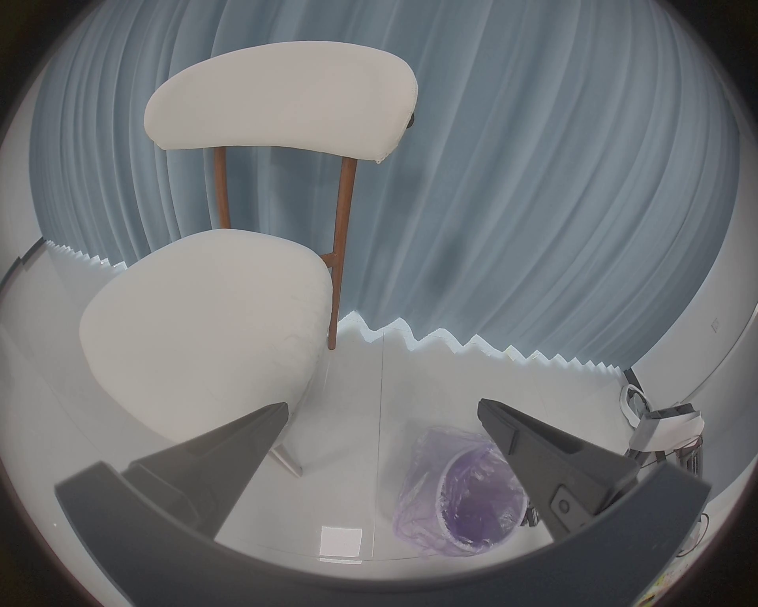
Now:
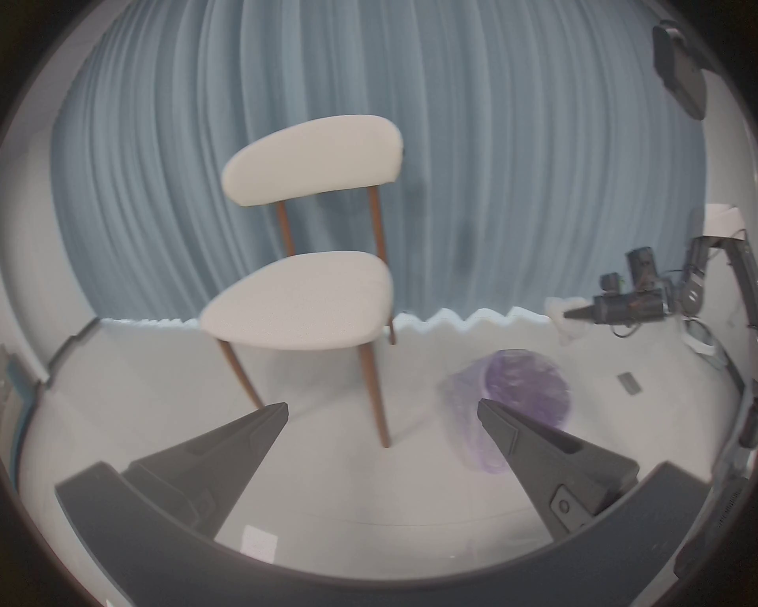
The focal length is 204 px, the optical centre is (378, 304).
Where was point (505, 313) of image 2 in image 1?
[463, 342]
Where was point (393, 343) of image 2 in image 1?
[332, 348]
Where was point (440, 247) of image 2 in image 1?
[416, 255]
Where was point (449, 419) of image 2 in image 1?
[372, 455]
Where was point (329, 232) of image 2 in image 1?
[280, 199]
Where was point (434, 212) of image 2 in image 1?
[423, 213]
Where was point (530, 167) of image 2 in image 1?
[555, 202]
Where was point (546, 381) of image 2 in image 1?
[483, 462]
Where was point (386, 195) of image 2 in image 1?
[366, 175]
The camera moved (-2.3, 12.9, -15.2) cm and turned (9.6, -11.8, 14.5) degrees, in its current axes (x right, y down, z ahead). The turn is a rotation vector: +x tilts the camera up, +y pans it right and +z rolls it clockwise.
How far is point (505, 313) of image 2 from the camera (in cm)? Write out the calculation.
Same point in image 1: (463, 342)
Lens distortion: too large to triangulate
Depth by eye ≈ 87.3 cm
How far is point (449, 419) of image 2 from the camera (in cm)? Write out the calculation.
Same point in image 1: (372, 455)
Lens distortion: too large to triangulate
Depth by eye ≈ 55.5 cm
